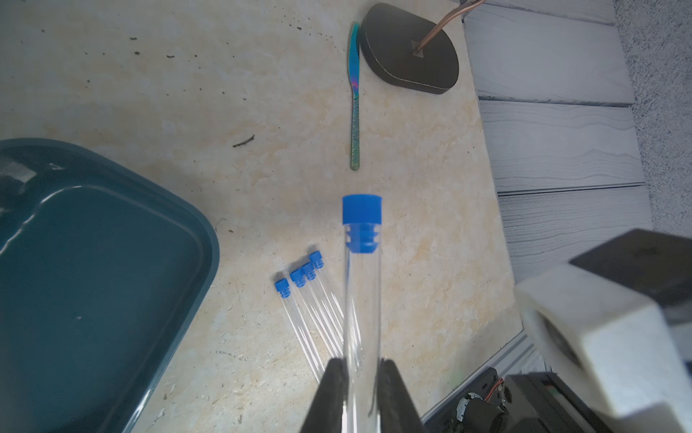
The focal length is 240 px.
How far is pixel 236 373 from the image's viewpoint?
0.272m

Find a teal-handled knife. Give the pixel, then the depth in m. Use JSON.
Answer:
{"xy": [355, 112], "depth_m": 0.378}

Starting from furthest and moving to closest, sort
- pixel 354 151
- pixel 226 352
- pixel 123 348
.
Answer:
pixel 354 151 → pixel 226 352 → pixel 123 348

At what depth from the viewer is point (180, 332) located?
19.5 cm

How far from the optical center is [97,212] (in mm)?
222

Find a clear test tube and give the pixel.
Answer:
(362, 300)

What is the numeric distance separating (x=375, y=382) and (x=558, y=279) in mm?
66

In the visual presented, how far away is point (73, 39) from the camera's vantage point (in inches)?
8.95

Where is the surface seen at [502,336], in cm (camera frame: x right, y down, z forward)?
(32.4, 21.7, 52.8)

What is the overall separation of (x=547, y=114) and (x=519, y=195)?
0.166 m

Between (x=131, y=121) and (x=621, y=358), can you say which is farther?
(x=131, y=121)

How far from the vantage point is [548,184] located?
541 mm

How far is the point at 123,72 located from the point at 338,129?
0.793 feet

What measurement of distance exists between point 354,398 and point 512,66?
0.680 metres

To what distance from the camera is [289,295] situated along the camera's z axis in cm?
30.8

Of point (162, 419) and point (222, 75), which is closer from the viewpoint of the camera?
point (162, 419)

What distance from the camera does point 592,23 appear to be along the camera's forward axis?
443mm

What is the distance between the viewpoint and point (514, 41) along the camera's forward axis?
513mm

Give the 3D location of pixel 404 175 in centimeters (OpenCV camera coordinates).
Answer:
(8.9, -8.6, 42.2)
